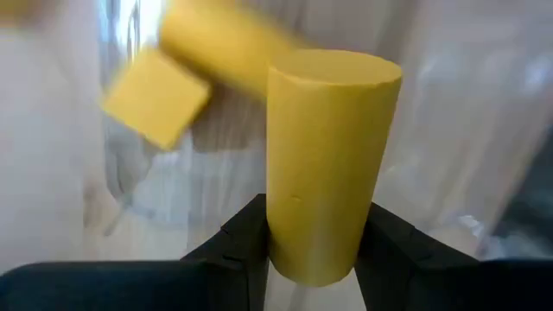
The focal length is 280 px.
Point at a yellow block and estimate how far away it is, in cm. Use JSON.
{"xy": [158, 95], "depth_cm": 11.0}
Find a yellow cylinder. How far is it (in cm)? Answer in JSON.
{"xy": [333, 87], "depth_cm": 5.4}
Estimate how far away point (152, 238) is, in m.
0.167
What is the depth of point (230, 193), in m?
0.168
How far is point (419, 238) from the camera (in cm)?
6.8
